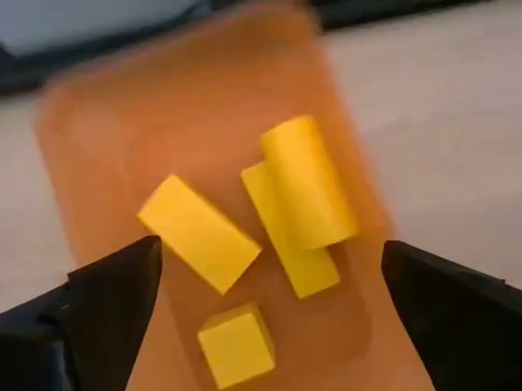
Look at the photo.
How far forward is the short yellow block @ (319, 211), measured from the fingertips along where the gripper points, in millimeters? roughly 43 millimeters
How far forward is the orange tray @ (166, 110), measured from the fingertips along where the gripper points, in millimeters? roughly 119 millimeters
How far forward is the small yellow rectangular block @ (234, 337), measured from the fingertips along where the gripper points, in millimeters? roughly 37 millimeters
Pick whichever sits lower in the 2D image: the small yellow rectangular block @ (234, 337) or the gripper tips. the small yellow rectangular block @ (234, 337)
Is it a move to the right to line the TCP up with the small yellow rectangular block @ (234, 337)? no
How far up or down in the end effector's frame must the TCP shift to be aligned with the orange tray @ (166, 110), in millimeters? up 33 millimeters
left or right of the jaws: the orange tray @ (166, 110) left
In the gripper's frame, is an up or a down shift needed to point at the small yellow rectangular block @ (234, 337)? down
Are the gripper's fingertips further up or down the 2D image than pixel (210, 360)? up
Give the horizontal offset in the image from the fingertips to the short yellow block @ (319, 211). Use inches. right 0.9 inches
